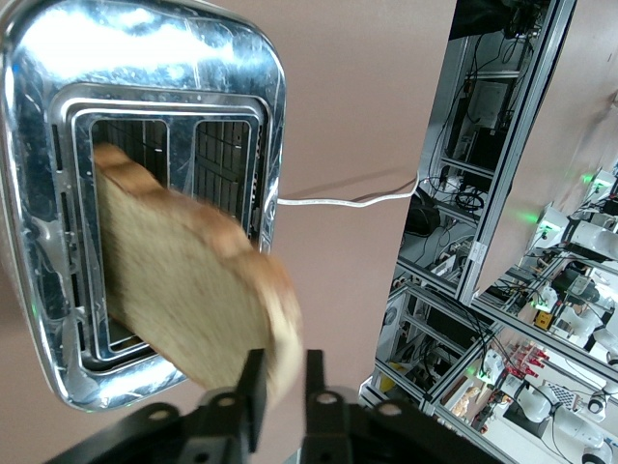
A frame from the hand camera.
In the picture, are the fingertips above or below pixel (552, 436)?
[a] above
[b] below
a
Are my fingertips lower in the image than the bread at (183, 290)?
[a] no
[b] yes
b
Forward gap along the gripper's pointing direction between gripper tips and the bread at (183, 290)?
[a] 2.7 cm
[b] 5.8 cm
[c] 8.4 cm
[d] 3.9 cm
a
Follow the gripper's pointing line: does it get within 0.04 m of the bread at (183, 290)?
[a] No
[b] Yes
a
